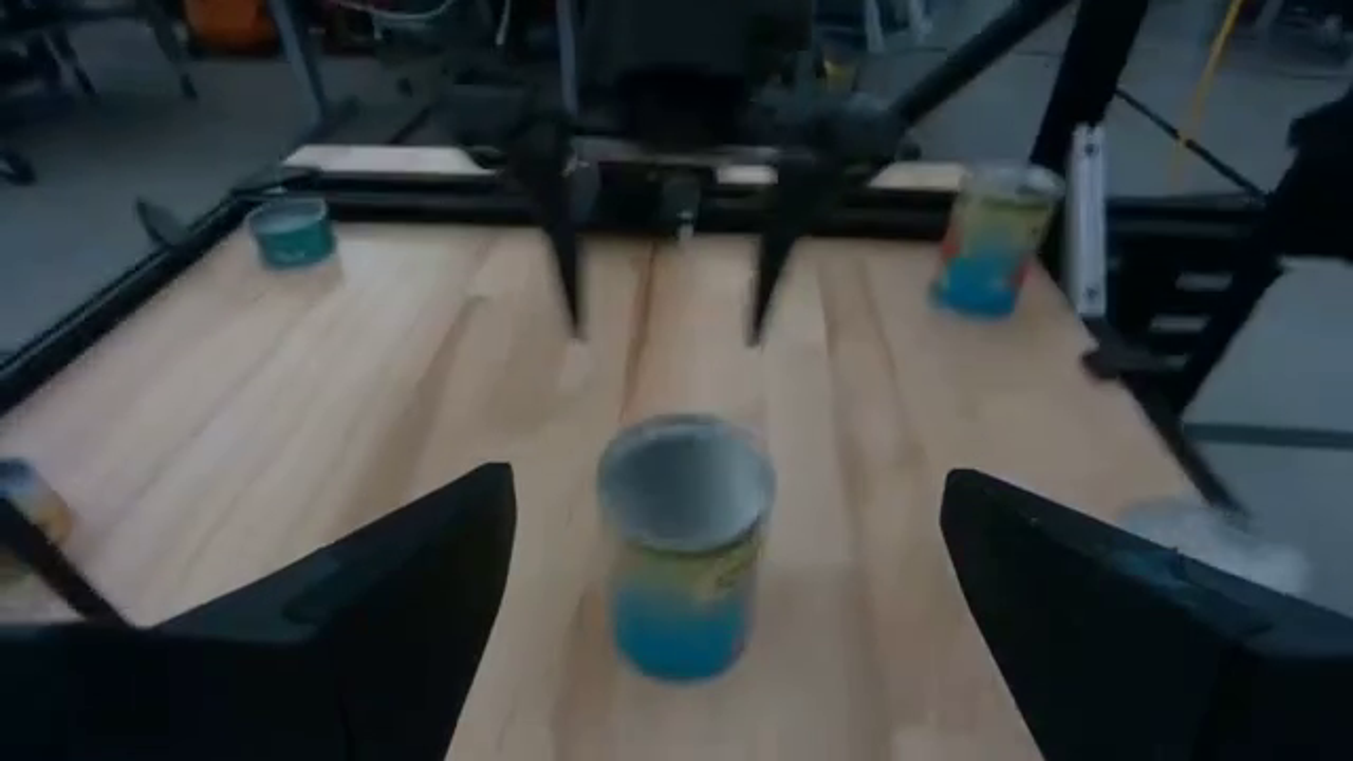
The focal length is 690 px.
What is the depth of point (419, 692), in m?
0.075
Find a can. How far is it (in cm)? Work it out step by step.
Position in the image: (683, 474)
Edges: (686, 415), (686, 679)
Apparent size = 679 - 415 = 264 px
Physical size: about 11.2 cm
Depth = focal length * physical size / apparent size = 690 * 11.2 / 264 = 29.3 cm
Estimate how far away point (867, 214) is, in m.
0.624
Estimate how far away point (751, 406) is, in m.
0.442
